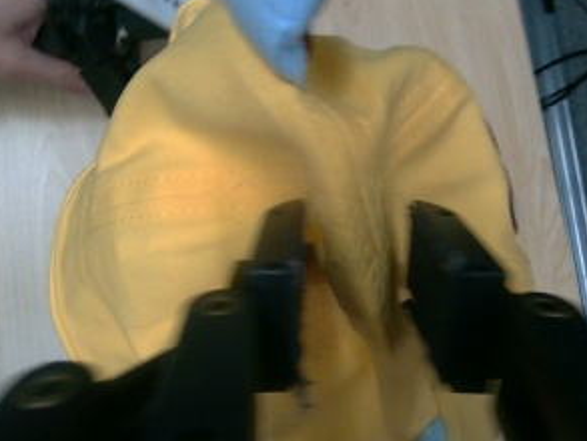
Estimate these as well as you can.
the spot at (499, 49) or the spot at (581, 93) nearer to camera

The spot at (499, 49)

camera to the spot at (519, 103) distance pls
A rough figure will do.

45 centimeters

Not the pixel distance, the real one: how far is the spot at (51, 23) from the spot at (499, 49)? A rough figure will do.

41 centimeters

